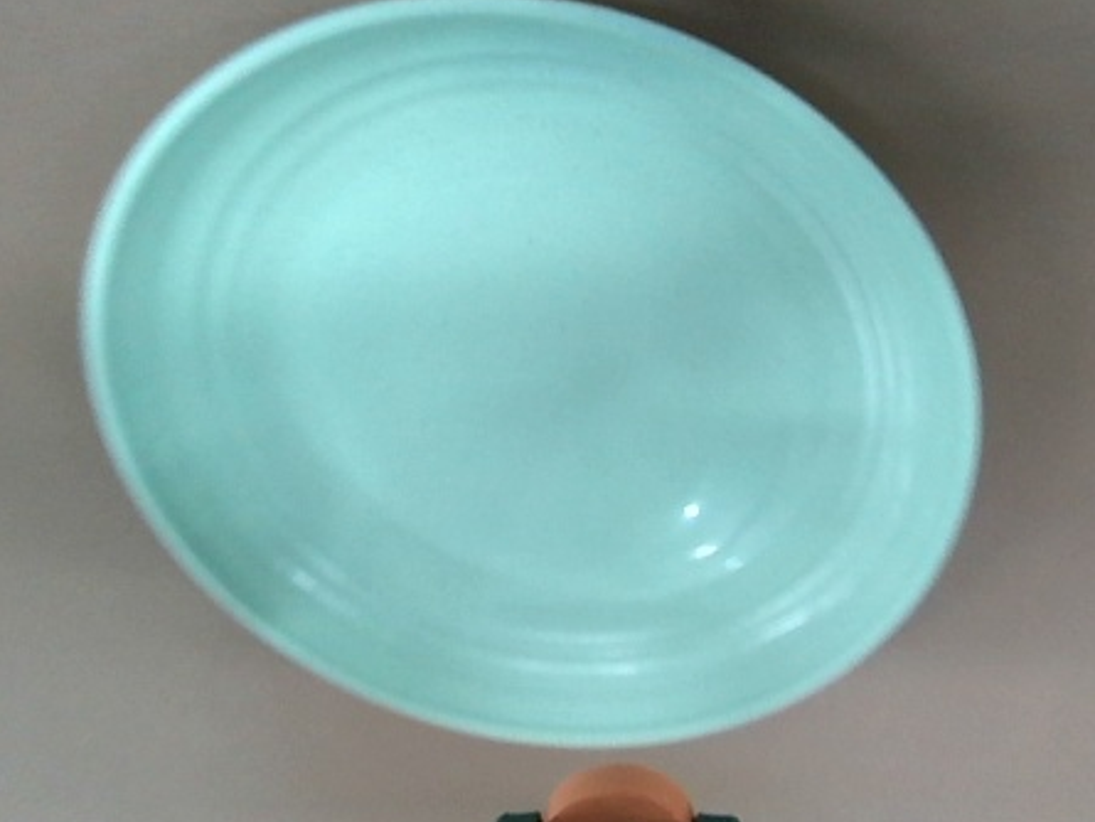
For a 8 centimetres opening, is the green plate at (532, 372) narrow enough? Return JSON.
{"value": false}
